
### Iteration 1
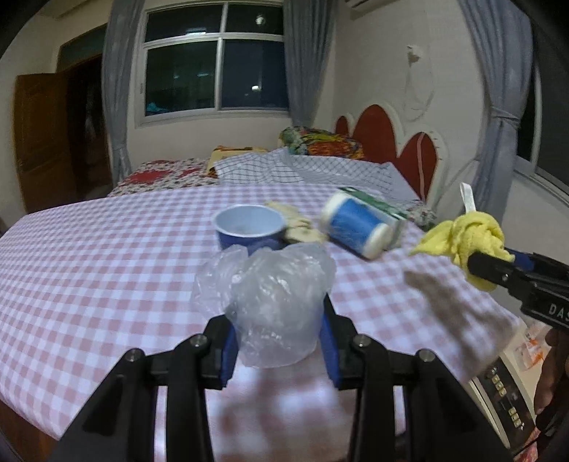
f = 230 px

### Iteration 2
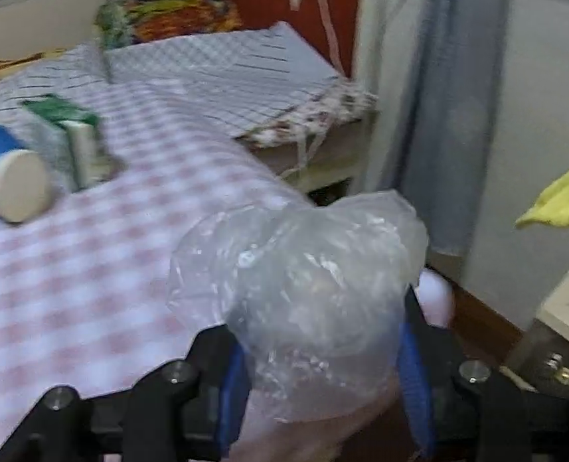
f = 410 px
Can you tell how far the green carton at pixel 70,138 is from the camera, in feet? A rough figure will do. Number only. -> 1
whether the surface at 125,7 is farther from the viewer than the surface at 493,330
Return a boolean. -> True
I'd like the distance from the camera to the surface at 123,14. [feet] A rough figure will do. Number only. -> 5
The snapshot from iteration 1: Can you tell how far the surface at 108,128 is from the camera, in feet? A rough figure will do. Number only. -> 5
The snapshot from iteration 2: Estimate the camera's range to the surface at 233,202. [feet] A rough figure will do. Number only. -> 1
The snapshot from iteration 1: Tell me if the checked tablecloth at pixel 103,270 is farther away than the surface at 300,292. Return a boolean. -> True
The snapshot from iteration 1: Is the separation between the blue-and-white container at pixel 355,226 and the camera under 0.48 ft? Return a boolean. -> False
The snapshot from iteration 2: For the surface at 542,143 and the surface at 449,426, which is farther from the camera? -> surface at 542,143
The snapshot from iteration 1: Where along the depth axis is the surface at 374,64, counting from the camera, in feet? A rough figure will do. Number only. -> 4
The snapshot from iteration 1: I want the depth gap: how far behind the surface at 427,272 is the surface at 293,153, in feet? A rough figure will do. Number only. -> 5
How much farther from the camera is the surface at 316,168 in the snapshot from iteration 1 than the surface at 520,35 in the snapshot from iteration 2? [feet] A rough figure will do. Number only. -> 3
